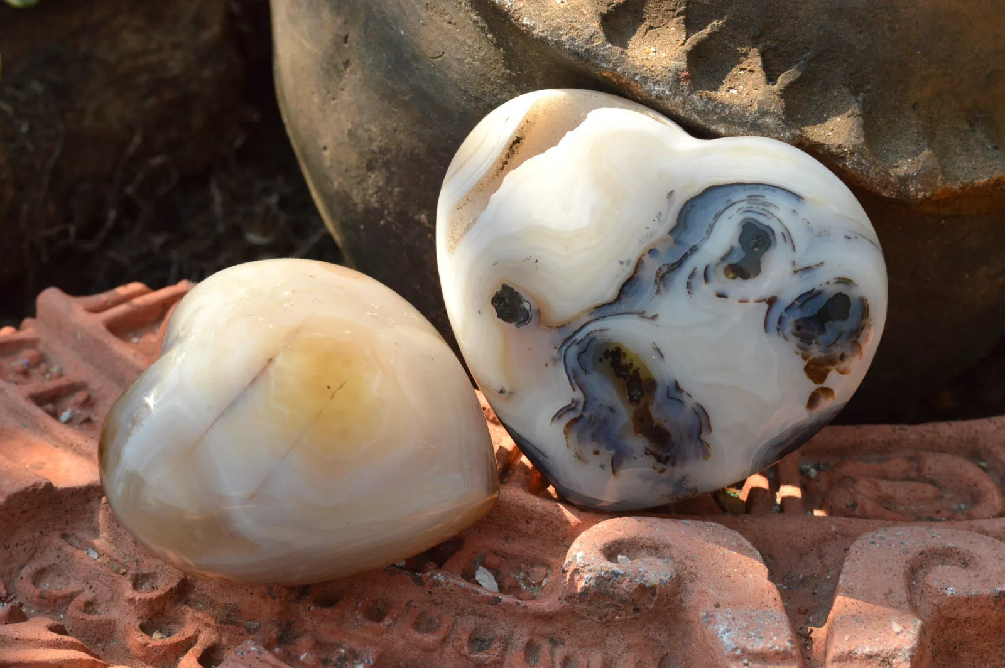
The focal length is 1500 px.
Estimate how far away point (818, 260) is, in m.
0.291
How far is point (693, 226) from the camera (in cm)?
29.4
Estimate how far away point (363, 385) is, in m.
0.289
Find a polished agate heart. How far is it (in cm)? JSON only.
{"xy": [653, 296], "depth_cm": 29.4}
